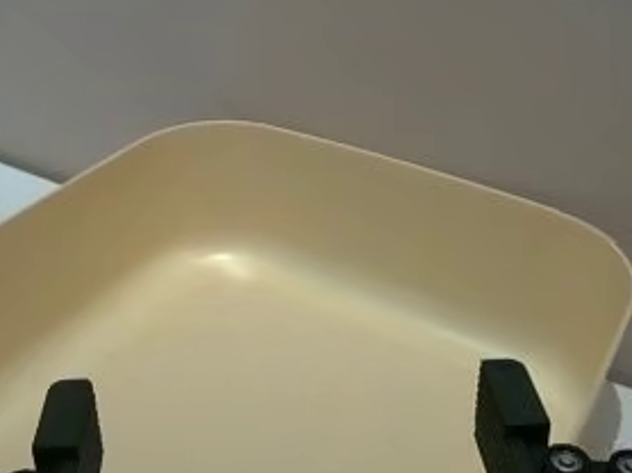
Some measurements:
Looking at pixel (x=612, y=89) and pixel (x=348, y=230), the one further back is pixel (x=348, y=230).
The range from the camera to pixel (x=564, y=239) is 40 cm.
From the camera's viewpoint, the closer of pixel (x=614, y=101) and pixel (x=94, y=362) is pixel (x=614, y=101).
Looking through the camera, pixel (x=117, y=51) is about 49 cm away.
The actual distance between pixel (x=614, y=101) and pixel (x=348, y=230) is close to 14 cm.
